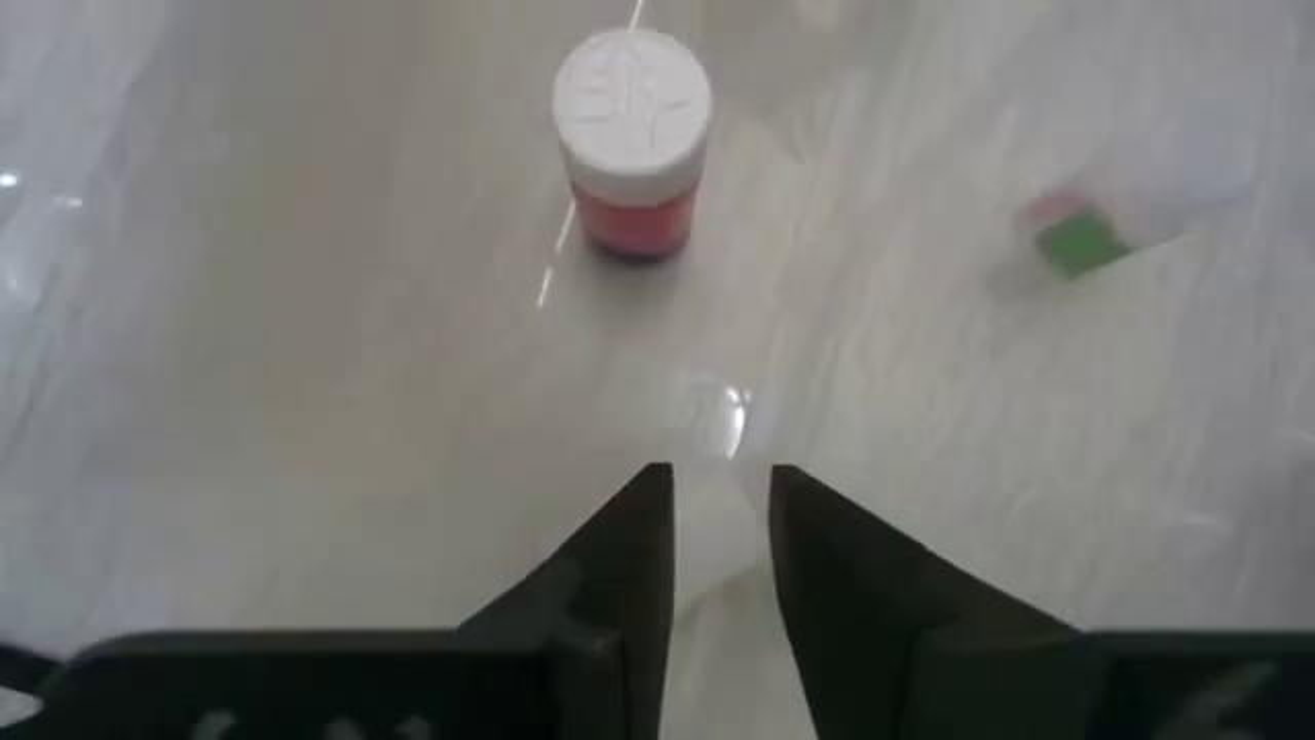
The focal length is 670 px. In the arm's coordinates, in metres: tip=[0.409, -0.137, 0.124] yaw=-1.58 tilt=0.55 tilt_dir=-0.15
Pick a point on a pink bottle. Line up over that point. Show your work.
Pink bottle: pixel (631, 142)
Going straight down, the gripper lands at: (667, 499)
Offset right in the picture ~ -0.015 m
Offset up in the picture ~ 0.078 m
Picture right, in the arm's axes = (cos(yaw), sin(yaw)) = (cos(-1.58), sin(-1.58)) = (-0.009, -1.000)
Picture up, in the arm's axes = (-sin(yaw), cos(yaw)) = (1.000, -0.009)
Move = offset right * picture right + offset up * picture up = -0.015 * (-0.009, -1.000) + 0.078 * (1.000, -0.009) = (0.078, 0.014) m
Target = tip + move = (0.409, -0.137) + (0.078, 0.014) = (0.487, -0.123) m
Distance to move = sqrt(0.078**2 + 0.014**2) = 0.079 m
Lined up to begin with (within 0.02 m)? 0.079 >= 0.02, so no
